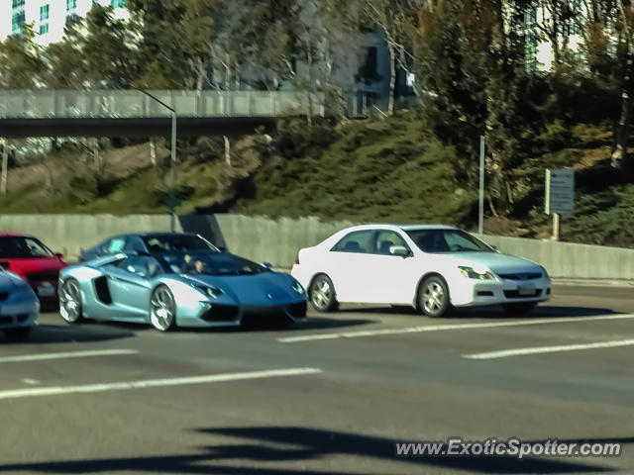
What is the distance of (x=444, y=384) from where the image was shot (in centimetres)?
1098

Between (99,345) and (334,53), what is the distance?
159ft

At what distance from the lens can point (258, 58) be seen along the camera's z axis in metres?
63.8

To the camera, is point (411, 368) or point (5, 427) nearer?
point (5, 427)

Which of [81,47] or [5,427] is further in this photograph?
[81,47]

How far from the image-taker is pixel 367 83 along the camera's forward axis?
77312 millimetres

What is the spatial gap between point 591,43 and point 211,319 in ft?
85.3

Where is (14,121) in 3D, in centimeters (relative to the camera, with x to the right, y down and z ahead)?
(-1375, -529, 5512)

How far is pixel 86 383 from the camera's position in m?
11.2

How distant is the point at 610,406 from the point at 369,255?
10.1 m

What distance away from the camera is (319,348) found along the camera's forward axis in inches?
559

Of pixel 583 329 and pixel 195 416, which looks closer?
pixel 195 416

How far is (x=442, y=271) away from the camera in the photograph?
60.2ft

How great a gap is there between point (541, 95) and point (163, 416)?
31.4 metres

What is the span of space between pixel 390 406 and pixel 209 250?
8.86 metres

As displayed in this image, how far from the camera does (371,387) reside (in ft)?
35.5

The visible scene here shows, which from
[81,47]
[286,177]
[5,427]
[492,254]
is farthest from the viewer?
[81,47]

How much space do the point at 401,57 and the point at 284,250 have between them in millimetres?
16363

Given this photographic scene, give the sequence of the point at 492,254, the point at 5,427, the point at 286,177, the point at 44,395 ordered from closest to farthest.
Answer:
the point at 5,427, the point at 44,395, the point at 492,254, the point at 286,177

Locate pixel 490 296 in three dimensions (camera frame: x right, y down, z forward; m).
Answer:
(2.56, 0.87, 17.89)

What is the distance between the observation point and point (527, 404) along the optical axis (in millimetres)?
9750

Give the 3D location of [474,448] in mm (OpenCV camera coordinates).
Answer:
(1016, 1369, 7852)

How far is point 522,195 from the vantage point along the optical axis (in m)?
41.7
